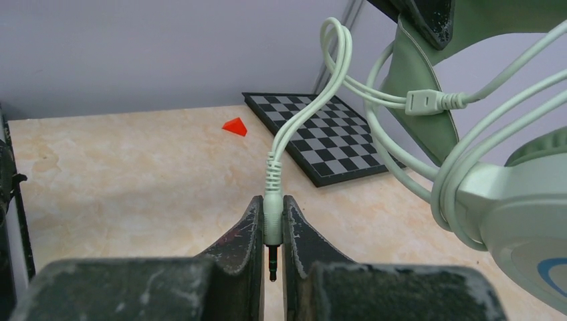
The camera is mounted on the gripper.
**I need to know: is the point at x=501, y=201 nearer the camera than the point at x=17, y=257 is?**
yes

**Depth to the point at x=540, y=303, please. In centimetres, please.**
48.1 centimetres

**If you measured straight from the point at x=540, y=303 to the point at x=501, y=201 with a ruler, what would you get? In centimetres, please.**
55.5 centimetres

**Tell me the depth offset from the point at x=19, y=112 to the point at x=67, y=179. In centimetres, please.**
-9.3 centimetres

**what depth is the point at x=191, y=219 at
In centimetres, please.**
38.6 centimetres

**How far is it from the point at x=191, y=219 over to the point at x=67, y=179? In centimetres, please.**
16.8 centimetres

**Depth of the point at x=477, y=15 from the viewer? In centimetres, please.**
20.0 centimetres

